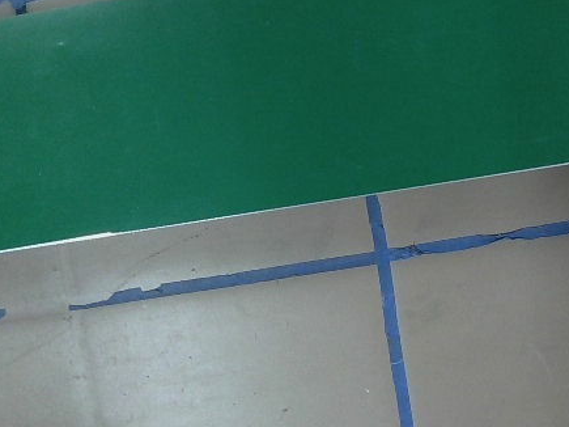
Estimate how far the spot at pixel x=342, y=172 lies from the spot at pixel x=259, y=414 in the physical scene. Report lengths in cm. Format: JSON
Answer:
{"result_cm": 21.7}
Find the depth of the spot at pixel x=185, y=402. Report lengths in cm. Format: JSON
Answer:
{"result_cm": 49.0}
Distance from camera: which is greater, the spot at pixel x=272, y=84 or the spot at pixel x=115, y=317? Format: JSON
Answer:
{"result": "spot at pixel x=115, y=317"}
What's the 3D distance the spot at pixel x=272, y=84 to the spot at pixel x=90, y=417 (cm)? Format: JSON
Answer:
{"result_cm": 30.7}
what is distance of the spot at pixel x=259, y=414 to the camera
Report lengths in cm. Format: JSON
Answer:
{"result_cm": 48.4}
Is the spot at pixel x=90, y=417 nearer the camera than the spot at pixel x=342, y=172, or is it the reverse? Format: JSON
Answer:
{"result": "spot at pixel x=342, y=172"}
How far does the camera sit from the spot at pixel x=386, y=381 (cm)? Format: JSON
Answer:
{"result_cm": 47.2}
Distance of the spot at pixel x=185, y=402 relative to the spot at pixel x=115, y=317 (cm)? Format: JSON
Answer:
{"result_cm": 8.8}
